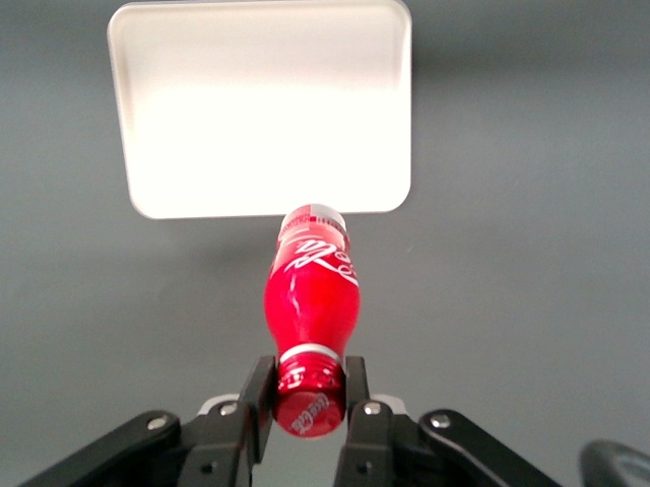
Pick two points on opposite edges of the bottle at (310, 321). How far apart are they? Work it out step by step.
True size ≈ 4.4 cm
Edge pixels: (266, 321), (356, 321)
Size in pixels = 356 − 266 = 90 px
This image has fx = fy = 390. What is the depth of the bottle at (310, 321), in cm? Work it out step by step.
Depth = focal length × true size / size in pixels = 390 × 4.4 / 90 = 19.1 cm
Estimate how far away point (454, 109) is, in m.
0.525
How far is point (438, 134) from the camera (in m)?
0.532
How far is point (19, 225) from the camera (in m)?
0.547
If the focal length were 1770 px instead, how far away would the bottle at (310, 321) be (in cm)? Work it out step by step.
Depth = focal length × true size / size in pixels = 1770 × 4.4 / 90 = 86.5 cm
